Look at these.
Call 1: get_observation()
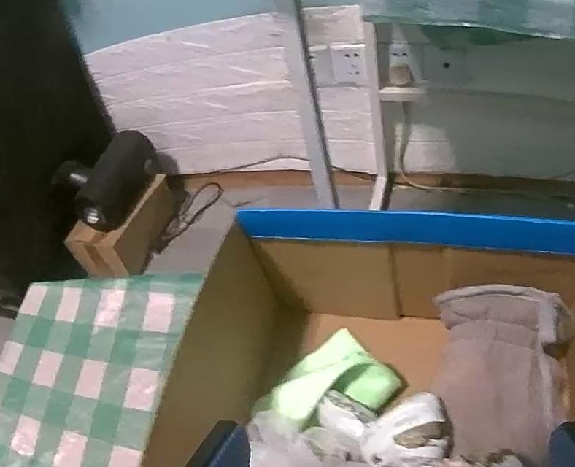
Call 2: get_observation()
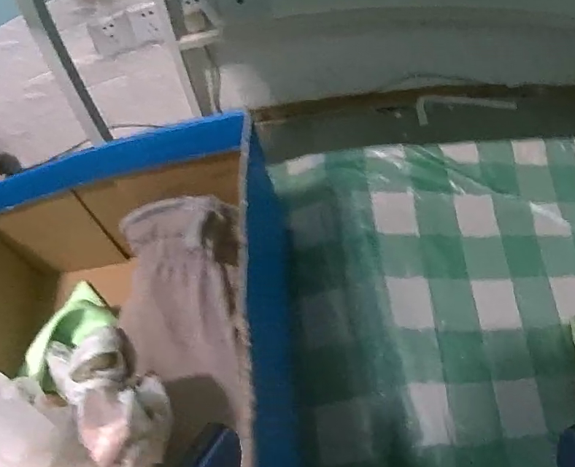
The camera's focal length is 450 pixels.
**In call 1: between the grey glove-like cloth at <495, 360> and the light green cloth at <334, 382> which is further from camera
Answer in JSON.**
{"estimate": "light green cloth"}

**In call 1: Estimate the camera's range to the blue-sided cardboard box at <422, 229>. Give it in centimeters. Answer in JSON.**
{"estimate_cm": 24.2}

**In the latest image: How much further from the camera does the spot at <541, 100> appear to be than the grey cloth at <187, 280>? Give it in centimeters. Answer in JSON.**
{"estimate_cm": 62.4}

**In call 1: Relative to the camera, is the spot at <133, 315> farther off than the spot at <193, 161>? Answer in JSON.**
{"estimate": false}

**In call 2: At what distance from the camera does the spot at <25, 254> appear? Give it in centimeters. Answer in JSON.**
{"estimate_cm": 31.2}

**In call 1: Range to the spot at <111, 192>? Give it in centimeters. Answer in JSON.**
{"estimate_cm": 90.5}

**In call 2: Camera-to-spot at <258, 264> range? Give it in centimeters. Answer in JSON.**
{"estimate_cm": 19.2}

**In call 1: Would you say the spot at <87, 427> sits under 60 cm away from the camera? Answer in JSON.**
{"estimate": true}

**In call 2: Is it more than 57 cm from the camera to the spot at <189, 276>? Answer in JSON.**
{"estimate": false}

